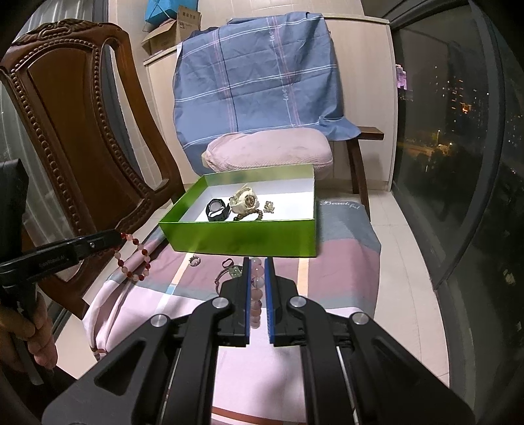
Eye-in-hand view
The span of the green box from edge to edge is 29.3cm.
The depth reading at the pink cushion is 53.4cm.
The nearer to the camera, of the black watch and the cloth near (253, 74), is the black watch.
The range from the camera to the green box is 28.2cm.
